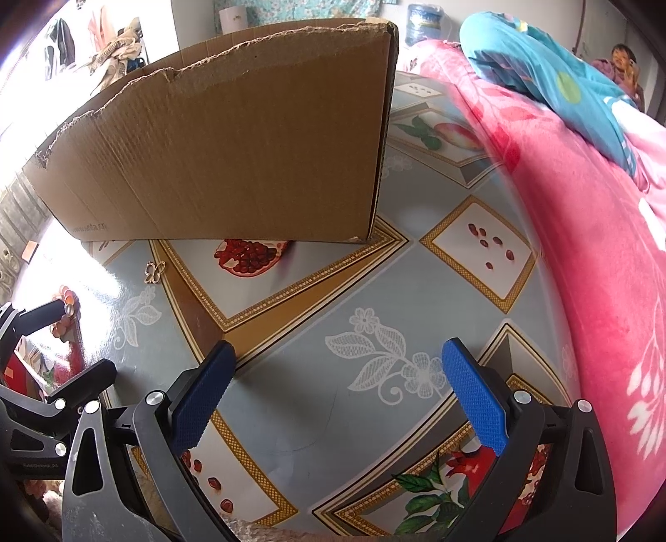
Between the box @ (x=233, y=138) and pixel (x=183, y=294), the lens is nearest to the box @ (x=233, y=138).
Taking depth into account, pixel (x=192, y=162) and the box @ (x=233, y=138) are 0.03 meters apart.
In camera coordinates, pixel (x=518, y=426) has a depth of 0.05 meters.
